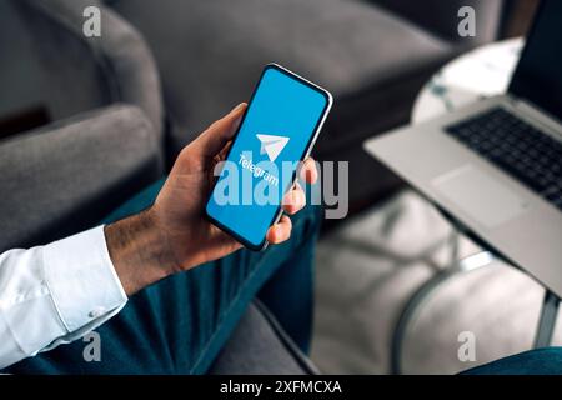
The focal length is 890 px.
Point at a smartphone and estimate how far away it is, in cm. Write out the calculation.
Location: (266, 154)
Opposite edges: (232, 235), (300, 76)
Span in the image = √((300 - 232)² + (235 - 76)²) = 173 px
True span ≈ 15.9 cm
Distance = focal length × true span / span in the image = 890 × 15.9 / 173 = 81.8 cm
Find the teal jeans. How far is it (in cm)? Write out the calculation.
Location: (195, 308)
Opposite edges: (5, 370), (312, 258)
Span in the image = √((312 - 5)² + (370 - 258)²) = 327 px
True span ≈ 34.5 cm
Distance = focal length × true span / span in the image = 890 × 34.5 / 327 = 93.9 cm
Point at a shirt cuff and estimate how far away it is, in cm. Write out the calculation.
Location: (81, 279)
Opposite edges: (74, 235), (89, 323)
Span in the image = √((89 - 74)² + (323 - 235)²) = 89 px
True span ≈ 8.4 cm
Distance = focal length × true span / span in the image = 890 × 8.4 / 89 = 84.0 cm
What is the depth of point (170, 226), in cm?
86.9
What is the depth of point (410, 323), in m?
1.291
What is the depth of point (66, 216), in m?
0.936
